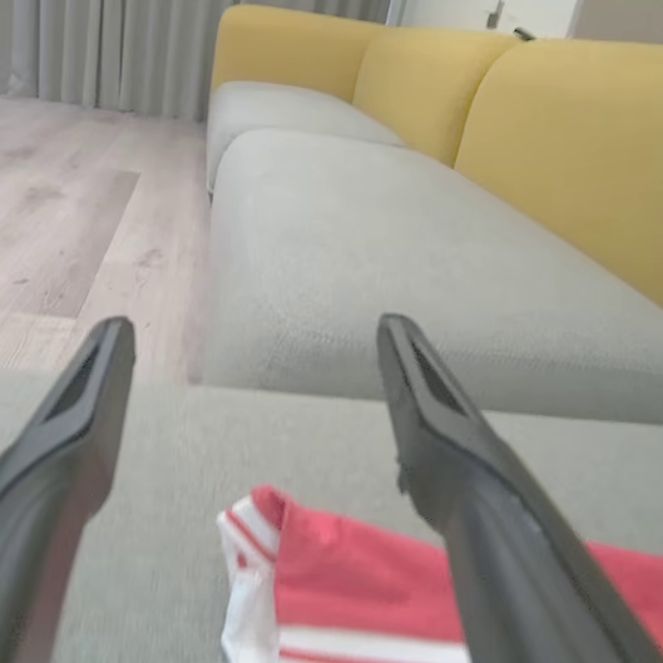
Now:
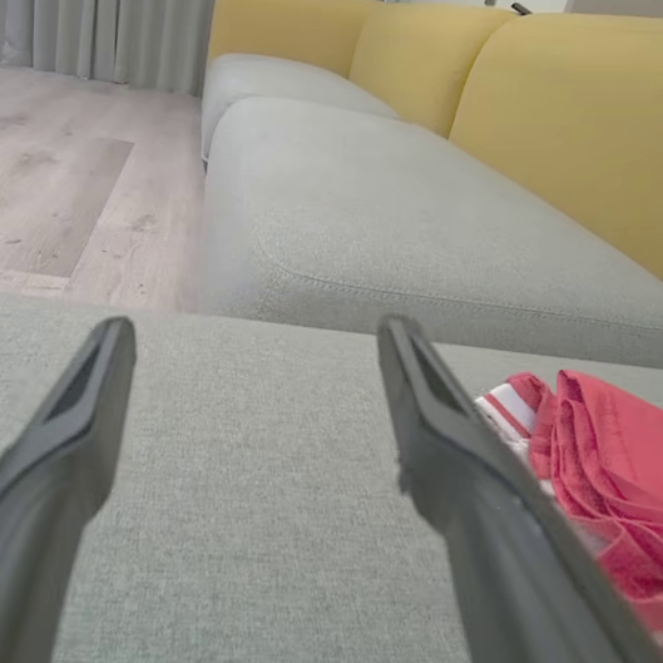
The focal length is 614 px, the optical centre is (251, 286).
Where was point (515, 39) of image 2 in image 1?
[519, 66]
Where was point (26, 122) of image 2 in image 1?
[33, 155]
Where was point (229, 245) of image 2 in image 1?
[236, 295]
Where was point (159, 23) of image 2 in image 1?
[163, 51]
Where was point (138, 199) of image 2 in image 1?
[145, 233]
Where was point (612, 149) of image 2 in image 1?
[621, 181]
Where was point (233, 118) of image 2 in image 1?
[238, 153]
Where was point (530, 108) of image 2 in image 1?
[537, 137]
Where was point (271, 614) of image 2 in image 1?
out of view
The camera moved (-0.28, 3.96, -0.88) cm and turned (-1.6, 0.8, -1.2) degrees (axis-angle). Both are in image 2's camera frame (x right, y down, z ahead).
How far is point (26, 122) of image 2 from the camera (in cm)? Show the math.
Same point in image 1: (33, 155)
Lens distortion: small
Corrected for the turn = (33, 155) rotated by (1.6, -0.8, 1.2) degrees = (25, 132)
Disparity in y = 132 − 122 = 10 px
Pixels from centre = 132 − 286 = -154 px
Depth = (focal length × move down − pixels from centre × move ahead) ÷ disparity = (614 × 3.96 − (-154) × (-0.88)) ÷ 10 = (2431.44 − 135.52) ÷ 10 = 2295.92 ÷ 10 = 229.6 cm
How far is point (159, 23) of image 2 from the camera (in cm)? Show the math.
Same point in image 1: (163, 51)
Lens distortion: small
Corrected for the turn = (163, 51) rotated by (1.6, -0.8, 1.2) degrees = (158, 29)
Disparity in y = 29 − 23 = 6 px, too small to triangulate
Depth by eye ≈ 339.5 cm
